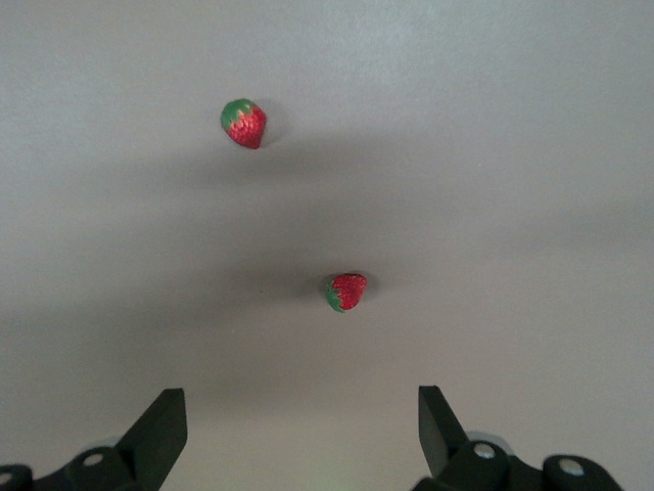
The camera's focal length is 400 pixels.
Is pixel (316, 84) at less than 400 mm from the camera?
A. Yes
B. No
A
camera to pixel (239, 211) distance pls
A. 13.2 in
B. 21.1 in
A
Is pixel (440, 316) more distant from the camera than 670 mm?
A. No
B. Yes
A
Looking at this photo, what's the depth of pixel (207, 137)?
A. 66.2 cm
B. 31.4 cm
B
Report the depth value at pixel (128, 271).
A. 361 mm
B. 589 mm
A
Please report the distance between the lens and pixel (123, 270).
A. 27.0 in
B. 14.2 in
B
